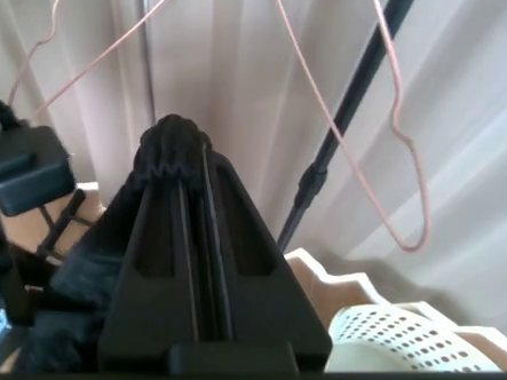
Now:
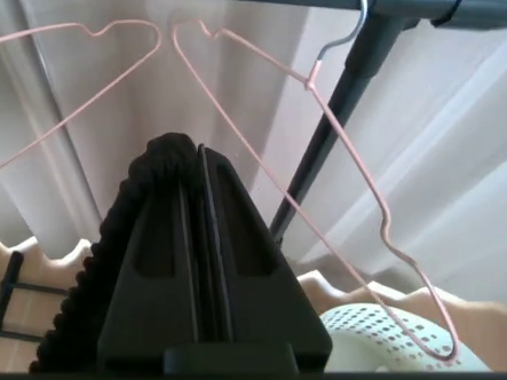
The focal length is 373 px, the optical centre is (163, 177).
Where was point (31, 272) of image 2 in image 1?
[87, 209]
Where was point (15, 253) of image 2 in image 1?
[79, 190]
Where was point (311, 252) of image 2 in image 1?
[360, 247]
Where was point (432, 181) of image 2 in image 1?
[506, 180]
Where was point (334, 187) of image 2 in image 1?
[397, 170]
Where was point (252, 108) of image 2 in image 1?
[328, 64]
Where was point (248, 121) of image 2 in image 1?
[322, 79]
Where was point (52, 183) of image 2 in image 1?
[127, 122]
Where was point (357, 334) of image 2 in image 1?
[390, 346]
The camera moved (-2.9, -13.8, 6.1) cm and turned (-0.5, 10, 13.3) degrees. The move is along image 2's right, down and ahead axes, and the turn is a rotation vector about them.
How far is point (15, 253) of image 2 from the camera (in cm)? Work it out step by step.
In image 1: (79, 190)
Lens distortion: small
With the camera's turn undone = (79, 190) rotated by (0.5, -10, -13.3) degrees = (13, 215)
Parallax in y = 215 − 253 = -38 px
Pixels from centre = 215 − 177 = 38 px
Depth = (focal length × move down − pixels from centre × move ahead) ÷ parallax = (373 × (-13.8) − 38 × 6.1) ÷ (-38) = (-5147.4 − 231.8) ÷ (-38) = -5379.2 ÷ (-38) = 141.6 cm
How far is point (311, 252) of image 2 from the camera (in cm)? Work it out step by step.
In image 1: (360, 247)
Lens distortion: small
With the camera's turn undone = (360, 247) rotated by (0.5, -10, -13.3) degrees = (293, 202)
Parallax in y = 202 − 252 = -50 px
Pixels from centre = 202 − 177 = 25 px
Depth = (focal length × move down − pixels from centre × move ahead) ÷ parallax = (373 × (-13.8) − 25 × 6.1) ÷ (-50) = (-5147.4 − 152.5) ÷ (-50) = -5299.9 ÷ (-50) = 106.0 cm
